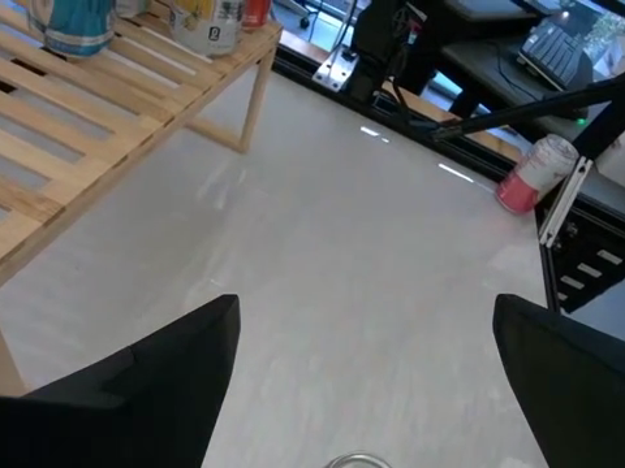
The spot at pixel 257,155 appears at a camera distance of 56.2 centimeters.
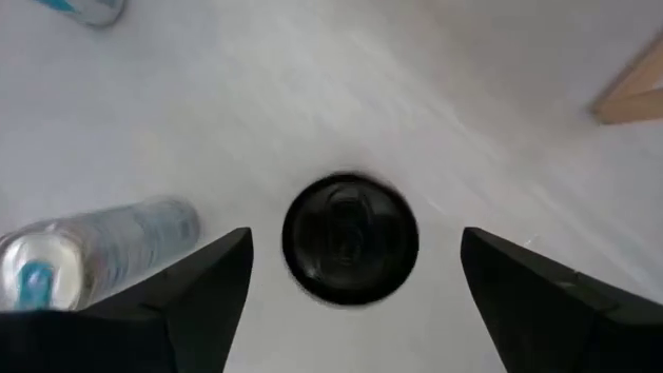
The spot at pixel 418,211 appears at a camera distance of 29.2 centimeters.
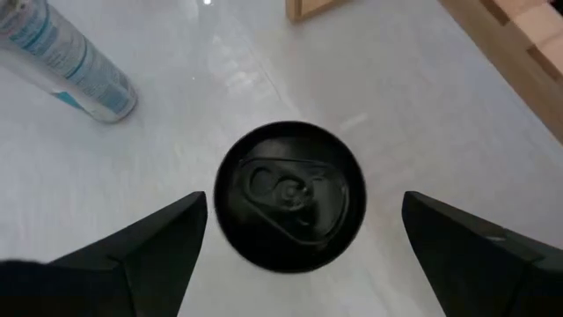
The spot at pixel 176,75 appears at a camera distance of 29.5 centimeters.
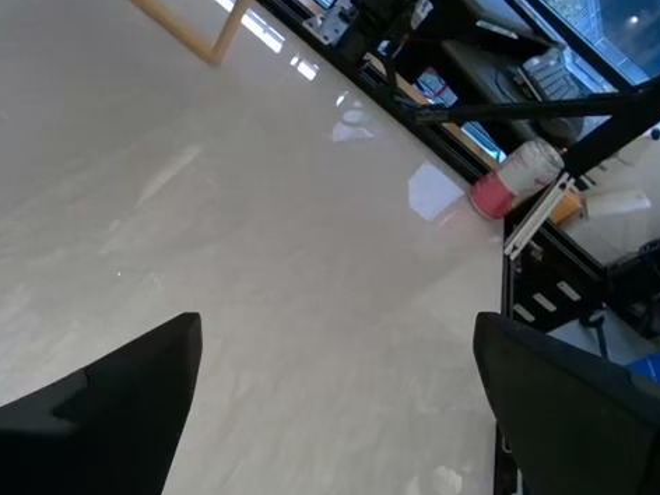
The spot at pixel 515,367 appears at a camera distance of 9.0 centimeters.
